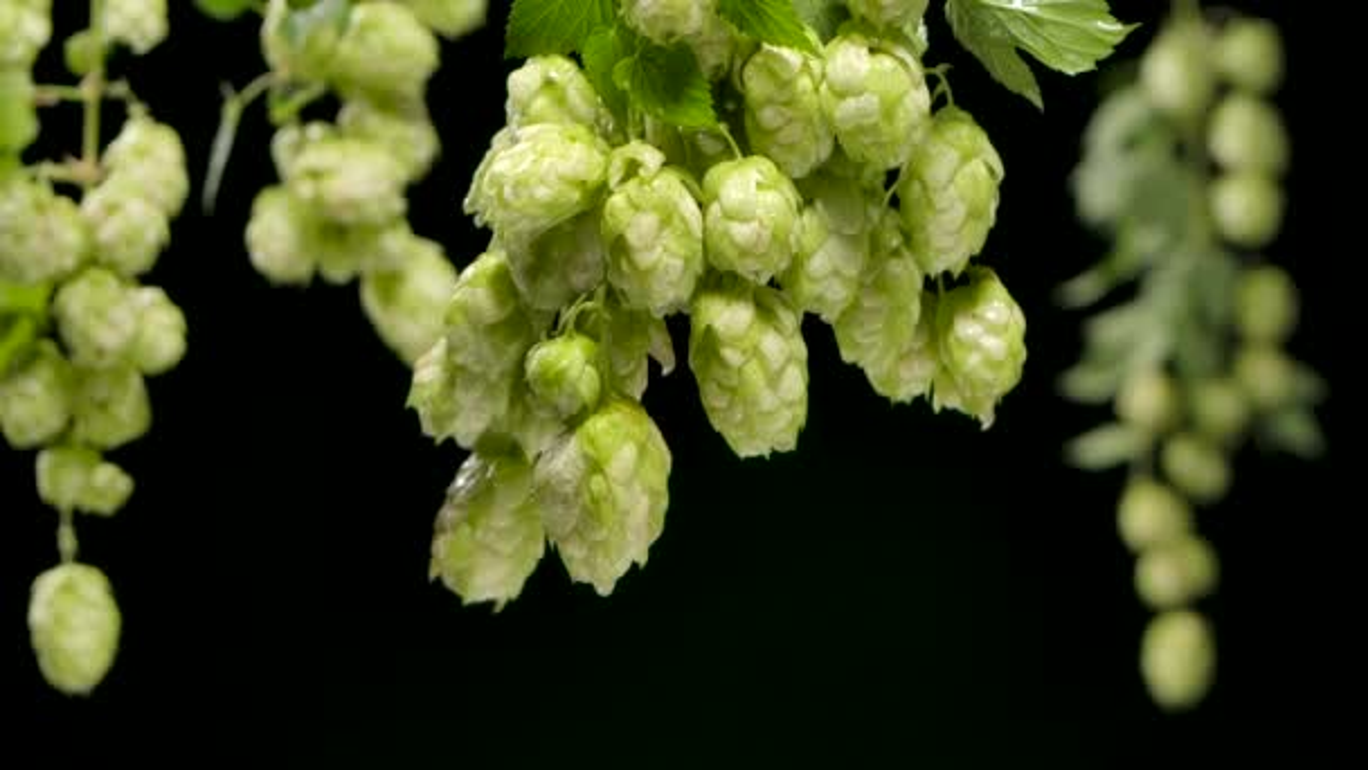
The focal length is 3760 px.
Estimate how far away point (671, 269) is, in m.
0.761
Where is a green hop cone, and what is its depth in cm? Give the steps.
Location: (606, 494)
Endpoints: (590, 584), (622, 401)
Size in pixels = √((622 - 590)² + (584 - 401)²) = 186 px
True size ≈ 3.9 cm
Distance = focal length × true size / size in pixels = 3760 × 3.9 / 186 = 78.8 cm
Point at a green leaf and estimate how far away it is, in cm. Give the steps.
Location: (669, 86)
Endpoints: (624, 59), (716, 118)
Size in pixels = √((716 - 624)² + (118 - 59)²) = 109 px
True size ≈ 2.2 cm
Distance = focal length × true size / size in pixels = 3760 × 2.2 / 109 = 75.9 cm
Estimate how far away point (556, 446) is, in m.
0.793
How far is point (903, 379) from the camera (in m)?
0.838
